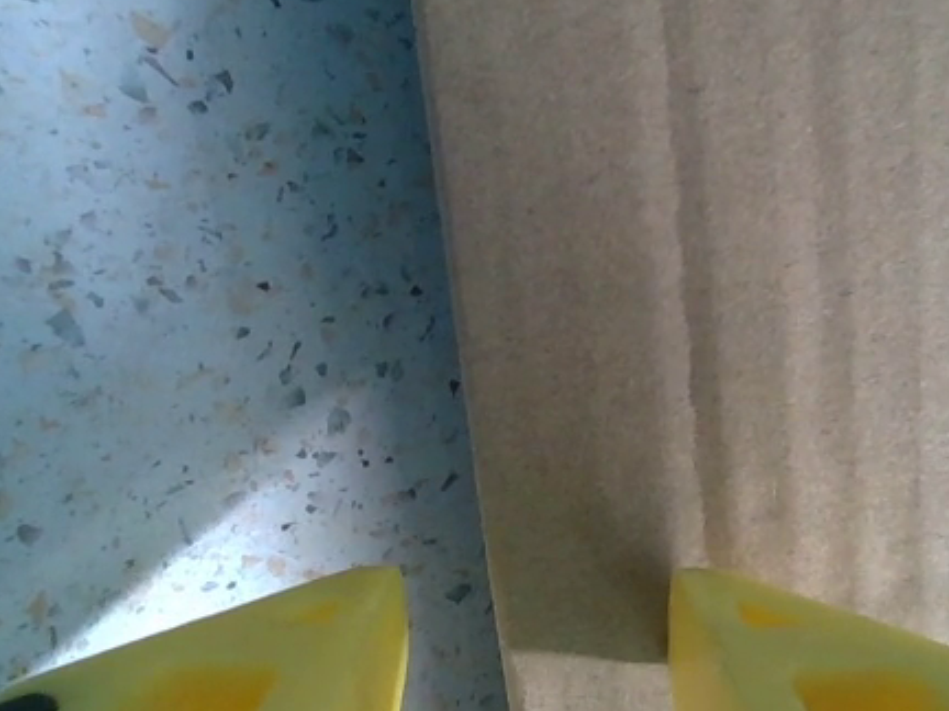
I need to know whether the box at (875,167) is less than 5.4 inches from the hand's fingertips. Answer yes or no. Yes
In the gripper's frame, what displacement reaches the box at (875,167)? 1.6 inches right / 1.6 inches up / 1.2 inches forward
